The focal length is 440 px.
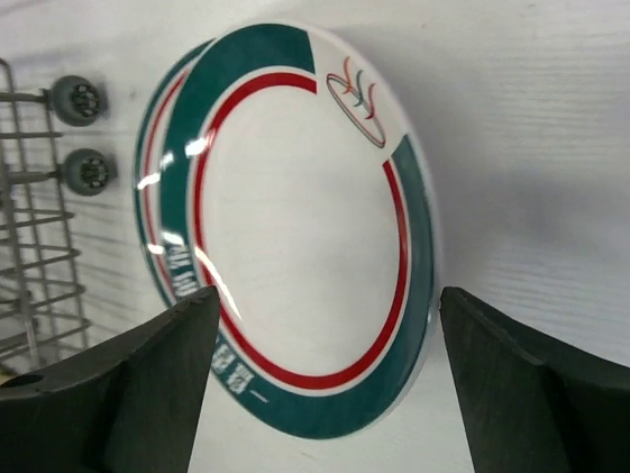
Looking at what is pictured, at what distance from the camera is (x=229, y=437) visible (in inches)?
13.41

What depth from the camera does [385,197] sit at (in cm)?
20.8

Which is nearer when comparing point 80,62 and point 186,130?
point 186,130

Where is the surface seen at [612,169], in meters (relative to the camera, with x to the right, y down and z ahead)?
(0.113, -0.026, 0.161)

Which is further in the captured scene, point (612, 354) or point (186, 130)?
point (186, 130)

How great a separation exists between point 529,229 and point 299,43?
0.412ft

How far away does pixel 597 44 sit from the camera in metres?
0.15

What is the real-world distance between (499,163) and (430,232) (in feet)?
0.14

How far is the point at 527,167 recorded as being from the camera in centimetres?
17.8

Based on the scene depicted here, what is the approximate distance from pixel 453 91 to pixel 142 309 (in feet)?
0.97

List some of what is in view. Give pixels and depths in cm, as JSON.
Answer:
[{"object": "banded plate", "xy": [294, 237], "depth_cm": 23.9}]

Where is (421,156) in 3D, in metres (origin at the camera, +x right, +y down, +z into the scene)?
(0.042, -0.032, 0.173)

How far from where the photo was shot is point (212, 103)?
237mm

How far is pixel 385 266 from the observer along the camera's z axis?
214 mm

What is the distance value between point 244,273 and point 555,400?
211 mm

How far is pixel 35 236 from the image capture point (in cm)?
40.9

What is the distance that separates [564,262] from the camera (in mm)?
178

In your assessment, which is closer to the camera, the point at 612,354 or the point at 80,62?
the point at 612,354
